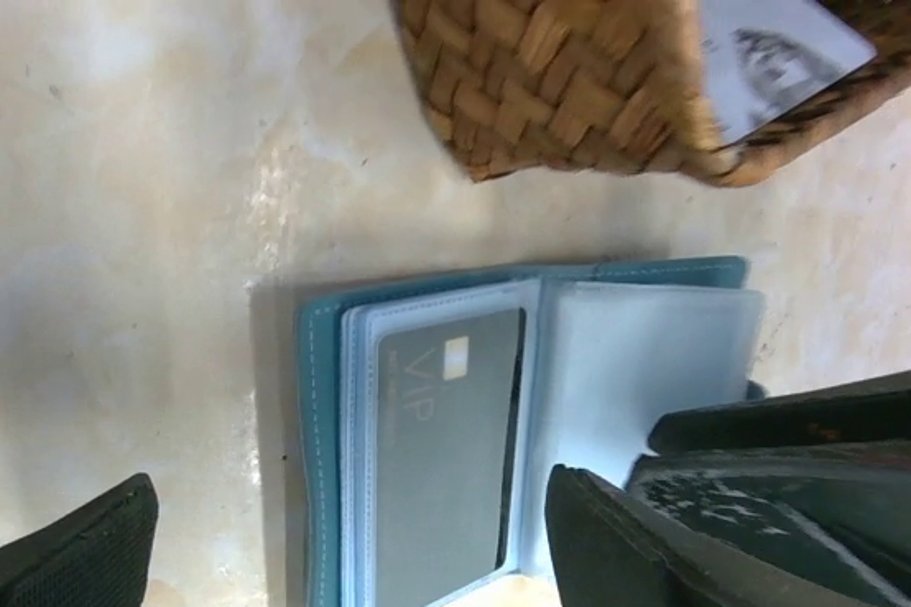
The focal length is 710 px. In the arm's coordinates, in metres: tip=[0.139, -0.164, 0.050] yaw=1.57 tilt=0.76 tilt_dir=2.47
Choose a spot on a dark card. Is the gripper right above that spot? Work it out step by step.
Dark card: pixel (449, 362)
Where the gripper would land: (279, 429)
Error right in the picture ≈ 0.044 m
Error up in the picture ≈ 0.015 m
Picture right, in the arm's axes = (cos(yaw), sin(yaw)) = (cos(1.57), sin(1.57)) = (0.001, 1.000)
Picture up, in the arm's axes = (-sin(yaw), cos(yaw)) = (-1.000, 0.001)
Move = error right × picture right + error up × picture up = 0.044 × (0.001, 1.000) + 0.015 × (-1.000, 0.001) = (-0.015, 0.044) m
New position = tip + move = (0.139, -0.164) + (-0.015, 0.044) = (0.124, -0.120) m
Distance to move = √((-0.015)² + 0.044²) = 0.046 m
Lined up (within 0.02 m)? 0.046 ≥ 0.02, so no
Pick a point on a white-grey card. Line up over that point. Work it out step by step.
White-grey card: pixel (783, 50)
Where the gripper would land: (279, 429)
Error right in the picture ≈ 0.093 m
Error up in the picture ≈ 0.088 m
Picture right, in the arm's axes = (cos(yaw), sin(yaw)) = (cos(1.57), sin(1.57)) = (0.001, 1.000)
Picture up, in the arm's axes = (-sin(yaw), cos(yaw)) = (-1.000, 0.001)
Move = error right × picture right + error up × picture up = 0.093 × (0.001, 1.000) + 0.088 × (-1.000, 0.001) = (-0.088, 0.093) m
New position = tip + move = (0.139, -0.164) + (-0.088, 0.093) = (0.051, -0.071) m
Distance to move = √((-0.088)² + 0.093²) = 0.128 m
Lined up to begin with (within 0.02 m)? 0.128 ≥ 0.02, so no
